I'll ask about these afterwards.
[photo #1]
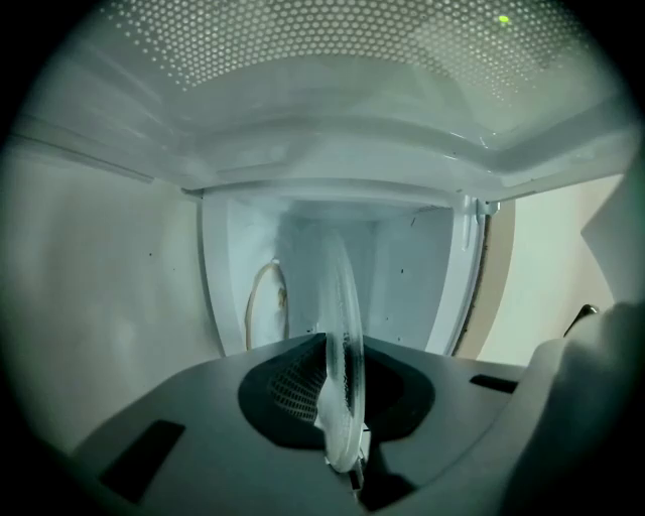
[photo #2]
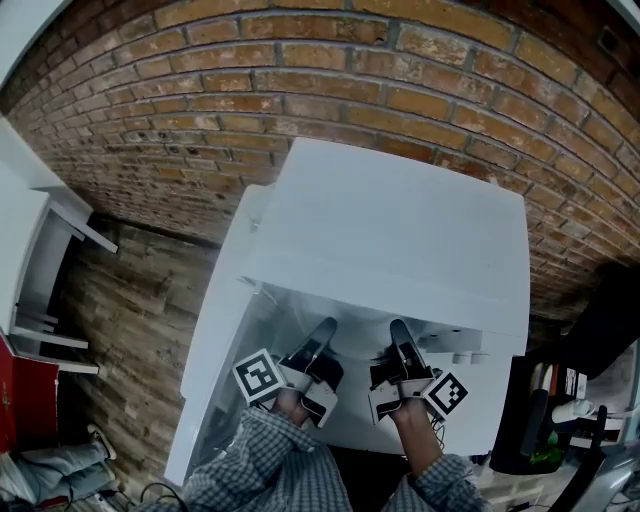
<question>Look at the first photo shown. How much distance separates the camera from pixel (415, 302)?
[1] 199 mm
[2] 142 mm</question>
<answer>2</answer>
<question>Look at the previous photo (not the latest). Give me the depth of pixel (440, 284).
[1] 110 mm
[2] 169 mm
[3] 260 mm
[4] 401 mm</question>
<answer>1</answer>
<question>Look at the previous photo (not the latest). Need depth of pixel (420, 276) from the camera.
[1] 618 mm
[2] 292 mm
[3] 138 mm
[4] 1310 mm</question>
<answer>3</answer>
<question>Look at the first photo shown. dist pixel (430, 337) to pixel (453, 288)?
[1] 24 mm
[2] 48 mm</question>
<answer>2</answer>
